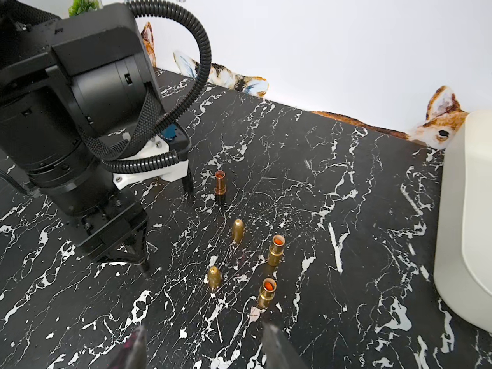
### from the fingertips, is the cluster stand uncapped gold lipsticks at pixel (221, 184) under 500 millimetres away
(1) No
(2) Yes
2

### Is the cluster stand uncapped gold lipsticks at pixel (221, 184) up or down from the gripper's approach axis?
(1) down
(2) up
1

